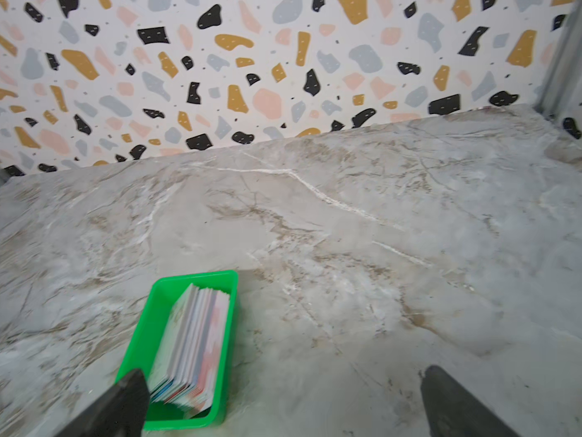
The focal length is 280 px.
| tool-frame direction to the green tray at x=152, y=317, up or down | Down. |
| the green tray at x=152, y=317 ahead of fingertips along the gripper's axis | 15 cm. |
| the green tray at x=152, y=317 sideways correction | Left by 14 cm. |
